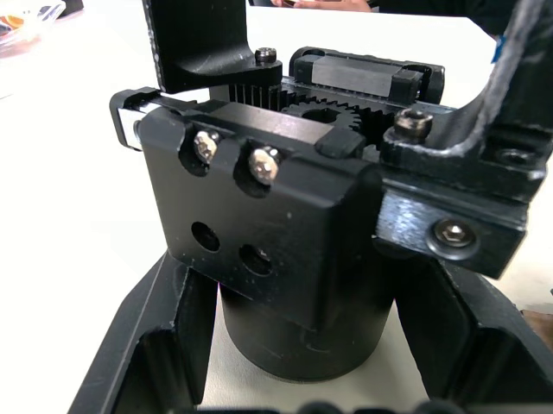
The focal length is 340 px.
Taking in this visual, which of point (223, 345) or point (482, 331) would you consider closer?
point (482, 331)

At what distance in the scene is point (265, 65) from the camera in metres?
0.072

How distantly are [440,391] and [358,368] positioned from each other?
0.027m

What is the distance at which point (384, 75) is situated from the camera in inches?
2.65

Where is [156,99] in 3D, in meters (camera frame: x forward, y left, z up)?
(0.063, 0.022, 0.019)

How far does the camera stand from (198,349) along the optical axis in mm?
67

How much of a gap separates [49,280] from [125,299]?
66 mm

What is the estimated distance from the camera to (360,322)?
0.069m

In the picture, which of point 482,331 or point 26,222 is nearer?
point 482,331

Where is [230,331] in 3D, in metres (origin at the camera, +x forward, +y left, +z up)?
(0.087, 0.012, -0.032)

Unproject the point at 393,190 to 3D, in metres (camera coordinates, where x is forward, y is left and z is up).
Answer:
(0.049, -0.017, 0.002)

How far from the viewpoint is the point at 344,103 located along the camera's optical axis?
0.221 ft

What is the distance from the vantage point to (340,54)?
0.076 meters

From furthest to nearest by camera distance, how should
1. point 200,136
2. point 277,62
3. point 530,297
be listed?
point 530,297 → point 277,62 → point 200,136

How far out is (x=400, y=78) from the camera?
0.066 m

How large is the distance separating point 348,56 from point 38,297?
0.112 meters

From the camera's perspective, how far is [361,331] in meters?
0.072

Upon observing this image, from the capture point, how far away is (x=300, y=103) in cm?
6.9

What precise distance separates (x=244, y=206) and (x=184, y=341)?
29 millimetres

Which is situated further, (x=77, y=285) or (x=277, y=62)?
(x=77, y=285)

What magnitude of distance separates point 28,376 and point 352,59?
0.359 feet

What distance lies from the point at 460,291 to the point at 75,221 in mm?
132

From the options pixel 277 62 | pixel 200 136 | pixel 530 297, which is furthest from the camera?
pixel 530 297
